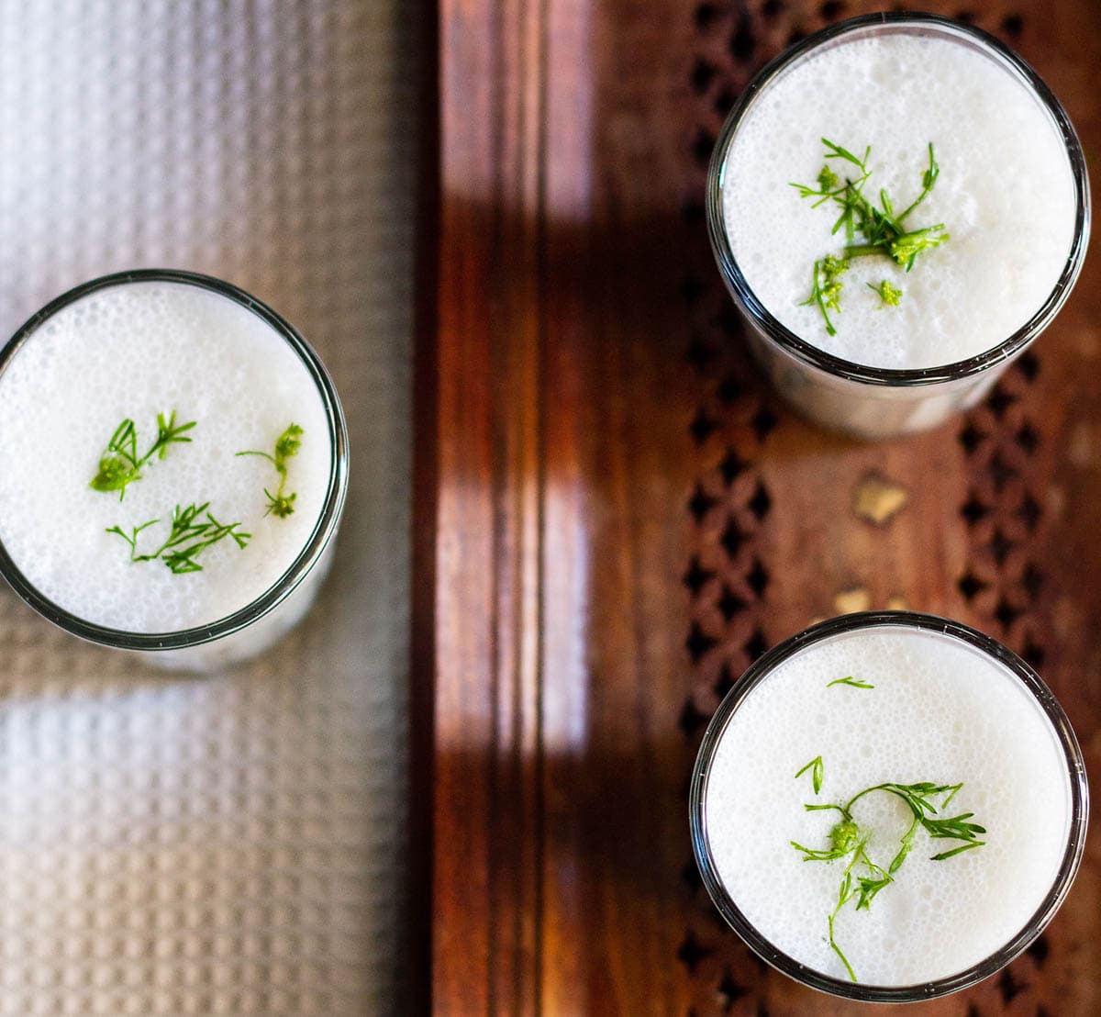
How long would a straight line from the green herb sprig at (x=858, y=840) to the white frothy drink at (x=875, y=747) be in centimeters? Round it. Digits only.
2
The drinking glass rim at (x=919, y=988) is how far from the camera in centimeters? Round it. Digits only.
36
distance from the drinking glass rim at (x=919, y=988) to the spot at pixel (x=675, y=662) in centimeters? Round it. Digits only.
8
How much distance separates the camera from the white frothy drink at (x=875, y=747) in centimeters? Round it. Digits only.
37
